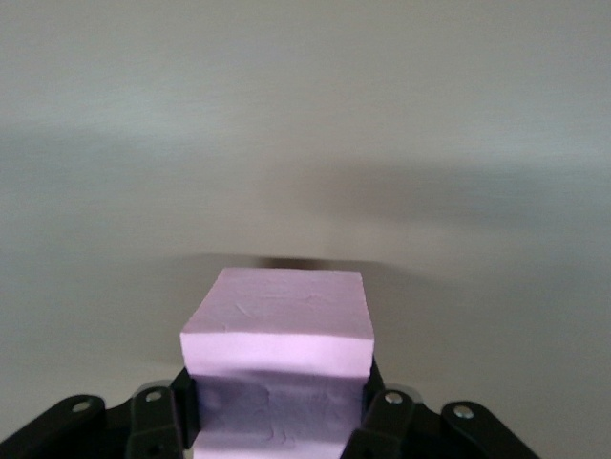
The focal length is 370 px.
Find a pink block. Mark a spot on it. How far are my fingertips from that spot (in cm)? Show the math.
Where the fingertips would meet: at (285, 373), depth ≈ 16.4 cm
Pink block: at (277, 341), depth ≈ 11.7 cm
Forward = object depth - fingertip depth = 11.7 - 16.4 = -4.7 cm
Right of the fingertips ≈ 0.0 cm
Down from the fingertips ≈ -2.8 cm
Total distance = √(forward² + right² + down²) = √((-4.7)² + 0.0² + (-2.8)²) = 5.5 cm
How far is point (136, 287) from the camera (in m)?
0.21
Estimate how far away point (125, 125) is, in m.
0.20
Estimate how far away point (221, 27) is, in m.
0.18
